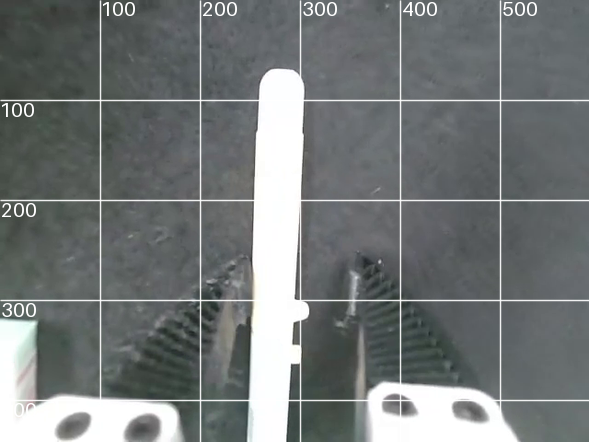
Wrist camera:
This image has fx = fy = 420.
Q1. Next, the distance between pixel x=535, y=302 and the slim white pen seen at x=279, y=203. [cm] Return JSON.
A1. {"value_cm": 9.5}

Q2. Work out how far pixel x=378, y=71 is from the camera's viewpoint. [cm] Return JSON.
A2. {"value_cm": 11.5}

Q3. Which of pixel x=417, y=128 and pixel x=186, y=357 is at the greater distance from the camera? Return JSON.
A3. {"value": "pixel x=417, y=128"}

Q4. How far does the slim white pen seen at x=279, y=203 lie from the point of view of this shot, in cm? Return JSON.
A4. {"value_cm": 11.8}

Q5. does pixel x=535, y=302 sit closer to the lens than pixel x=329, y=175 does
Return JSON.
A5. {"value": false}

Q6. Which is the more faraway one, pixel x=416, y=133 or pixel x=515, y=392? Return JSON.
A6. {"value": "pixel x=515, y=392"}

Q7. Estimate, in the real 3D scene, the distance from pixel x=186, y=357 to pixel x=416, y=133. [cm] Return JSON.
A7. {"value_cm": 8.6}

